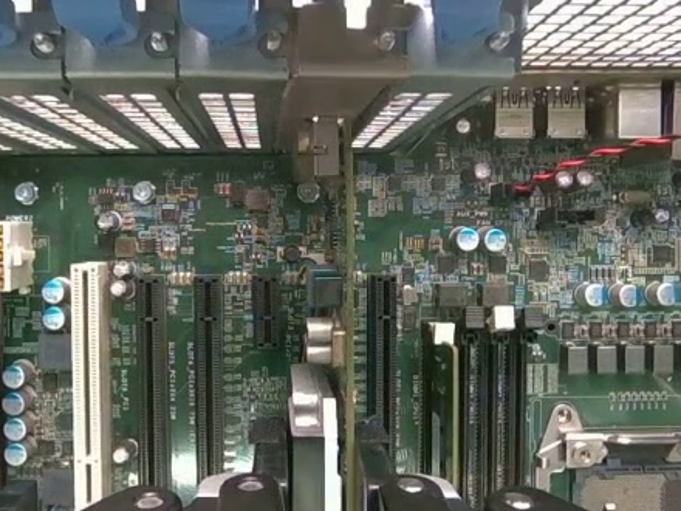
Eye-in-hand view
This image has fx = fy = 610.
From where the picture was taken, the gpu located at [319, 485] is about 5.4 in away.
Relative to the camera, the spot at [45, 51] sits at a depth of 4.0 in.
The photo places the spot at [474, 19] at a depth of 4.0 in.
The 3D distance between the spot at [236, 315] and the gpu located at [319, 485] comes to 3.5 in.
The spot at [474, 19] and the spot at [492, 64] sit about 0.5 in from each other.
